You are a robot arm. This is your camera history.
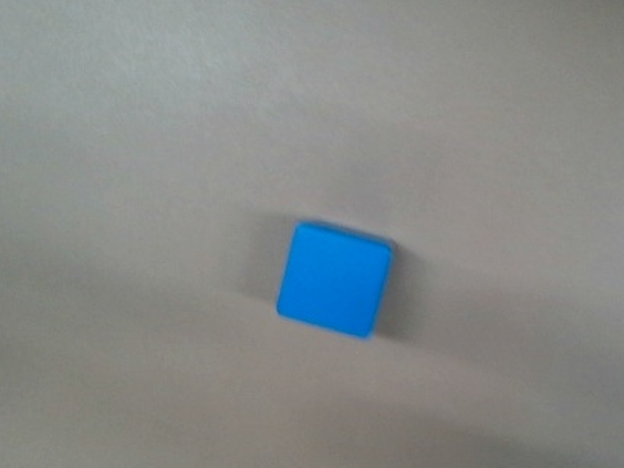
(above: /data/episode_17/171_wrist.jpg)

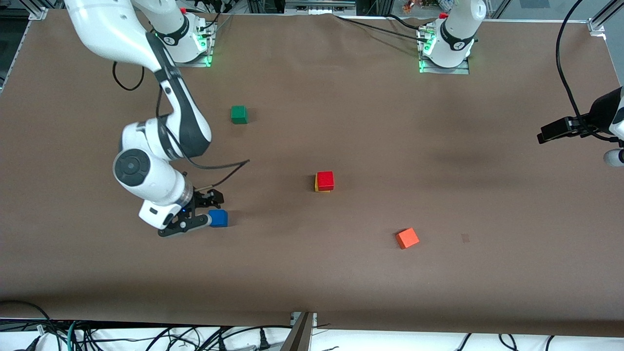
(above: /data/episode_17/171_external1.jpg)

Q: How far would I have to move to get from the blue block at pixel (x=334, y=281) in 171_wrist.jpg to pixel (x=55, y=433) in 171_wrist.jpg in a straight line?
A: Approximately 214 mm.
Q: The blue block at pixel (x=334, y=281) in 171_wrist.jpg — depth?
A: 298 mm or so.
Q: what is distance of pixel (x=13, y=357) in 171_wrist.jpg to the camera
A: That's 378 mm.
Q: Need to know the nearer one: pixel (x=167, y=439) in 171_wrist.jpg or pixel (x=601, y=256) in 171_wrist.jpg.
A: Pixel (x=601, y=256) in 171_wrist.jpg is closer.
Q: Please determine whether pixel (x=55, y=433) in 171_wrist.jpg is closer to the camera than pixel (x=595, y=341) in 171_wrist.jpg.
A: no
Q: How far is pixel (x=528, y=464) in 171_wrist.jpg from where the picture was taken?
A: About 334 mm from the camera.
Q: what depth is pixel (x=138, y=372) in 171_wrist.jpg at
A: I'd say 367 mm.
